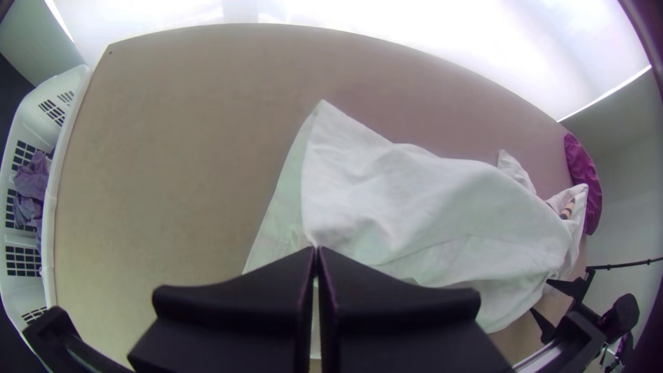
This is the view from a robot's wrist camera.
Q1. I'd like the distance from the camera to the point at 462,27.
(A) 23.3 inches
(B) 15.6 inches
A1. (B) 15.6 inches

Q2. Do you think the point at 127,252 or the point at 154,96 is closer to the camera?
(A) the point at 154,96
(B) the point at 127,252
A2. (B) the point at 127,252

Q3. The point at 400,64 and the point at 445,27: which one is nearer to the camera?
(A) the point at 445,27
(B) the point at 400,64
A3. (B) the point at 400,64

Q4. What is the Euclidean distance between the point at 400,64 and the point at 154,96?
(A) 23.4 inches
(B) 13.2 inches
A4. (B) 13.2 inches

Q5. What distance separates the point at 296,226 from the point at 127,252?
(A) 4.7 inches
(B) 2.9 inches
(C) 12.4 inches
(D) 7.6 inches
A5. (D) 7.6 inches

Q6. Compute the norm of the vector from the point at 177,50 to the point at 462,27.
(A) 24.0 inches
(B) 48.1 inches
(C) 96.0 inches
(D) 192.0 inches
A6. (A) 24.0 inches

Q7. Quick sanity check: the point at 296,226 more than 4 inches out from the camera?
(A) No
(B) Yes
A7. (B) Yes

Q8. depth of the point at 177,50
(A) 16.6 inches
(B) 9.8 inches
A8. (B) 9.8 inches

